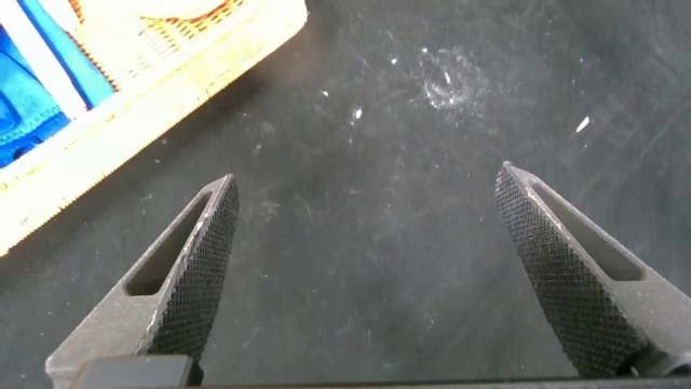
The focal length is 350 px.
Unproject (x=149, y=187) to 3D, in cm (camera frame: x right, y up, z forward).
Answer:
(-15.3, 0.5, 28.0)

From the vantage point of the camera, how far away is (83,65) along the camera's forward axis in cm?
27.1

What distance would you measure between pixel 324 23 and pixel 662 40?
0.386m

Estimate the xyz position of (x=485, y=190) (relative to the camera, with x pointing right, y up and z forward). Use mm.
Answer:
(135, 2, 319)

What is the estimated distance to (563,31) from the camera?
1.240 ft

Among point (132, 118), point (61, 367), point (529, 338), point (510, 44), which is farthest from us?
point (510, 44)

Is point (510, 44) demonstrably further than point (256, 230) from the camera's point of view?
Yes

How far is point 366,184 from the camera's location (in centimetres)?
30.6

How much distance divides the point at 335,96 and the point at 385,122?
53 mm

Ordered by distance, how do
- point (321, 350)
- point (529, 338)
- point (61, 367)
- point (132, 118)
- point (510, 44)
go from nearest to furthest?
point (61, 367), point (132, 118), point (321, 350), point (529, 338), point (510, 44)

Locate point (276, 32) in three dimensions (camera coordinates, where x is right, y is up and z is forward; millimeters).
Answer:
(-55, 142, 307)

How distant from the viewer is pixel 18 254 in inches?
10.13

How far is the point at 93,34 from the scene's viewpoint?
0.295 m

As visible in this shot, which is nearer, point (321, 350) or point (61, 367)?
point (61, 367)

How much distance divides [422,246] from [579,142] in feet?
0.658

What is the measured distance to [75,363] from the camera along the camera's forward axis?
0.062 meters

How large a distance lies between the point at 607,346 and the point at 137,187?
30.3 centimetres

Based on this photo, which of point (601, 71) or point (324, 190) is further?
point (601, 71)

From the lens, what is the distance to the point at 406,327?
28.1 cm

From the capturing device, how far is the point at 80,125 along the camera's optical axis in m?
0.221

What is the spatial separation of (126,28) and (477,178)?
339 millimetres

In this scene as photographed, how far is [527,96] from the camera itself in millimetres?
351

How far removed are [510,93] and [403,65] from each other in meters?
0.113
